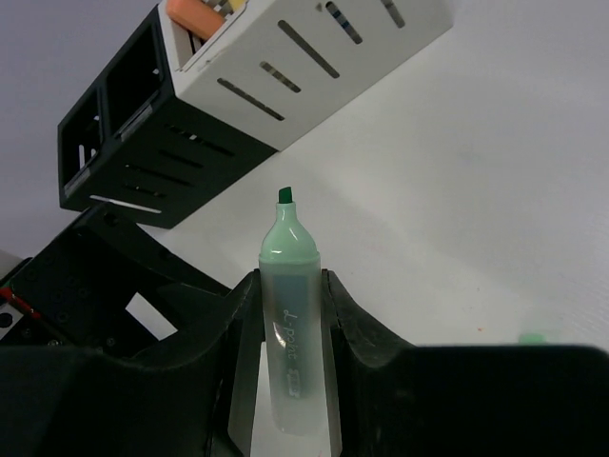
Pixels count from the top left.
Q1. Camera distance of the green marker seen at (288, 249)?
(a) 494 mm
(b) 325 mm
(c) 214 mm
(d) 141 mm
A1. (d)

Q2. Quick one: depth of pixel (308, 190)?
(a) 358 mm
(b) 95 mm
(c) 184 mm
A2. (a)

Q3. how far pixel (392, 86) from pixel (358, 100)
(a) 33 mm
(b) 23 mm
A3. (a)

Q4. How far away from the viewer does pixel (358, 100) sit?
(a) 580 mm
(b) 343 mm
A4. (b)

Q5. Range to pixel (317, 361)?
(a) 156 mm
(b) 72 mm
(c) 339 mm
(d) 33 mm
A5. (a)

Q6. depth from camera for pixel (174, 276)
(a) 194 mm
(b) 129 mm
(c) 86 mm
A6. (a)

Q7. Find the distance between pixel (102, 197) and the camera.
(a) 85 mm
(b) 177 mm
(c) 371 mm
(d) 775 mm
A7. (c)

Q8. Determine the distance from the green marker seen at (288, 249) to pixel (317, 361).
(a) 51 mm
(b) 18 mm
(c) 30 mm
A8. (a)

